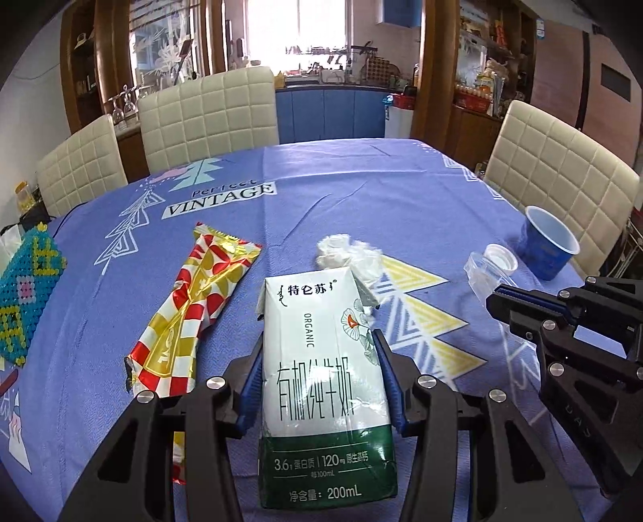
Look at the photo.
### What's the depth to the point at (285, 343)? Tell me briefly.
Depth: 9.0 centimeters.

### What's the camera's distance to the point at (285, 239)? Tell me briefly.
24.3 centimeters from the camera.

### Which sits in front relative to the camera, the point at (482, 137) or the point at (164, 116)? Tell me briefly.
Should be the point at (164, 116).

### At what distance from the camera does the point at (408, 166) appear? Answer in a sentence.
The depth is 37.9 centimeters.

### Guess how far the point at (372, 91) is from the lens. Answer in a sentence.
Its depth is about 233.9 centimeters.

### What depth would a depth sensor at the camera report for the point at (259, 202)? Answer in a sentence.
The camera is 29.6 centimeters from the point at (259, 202).

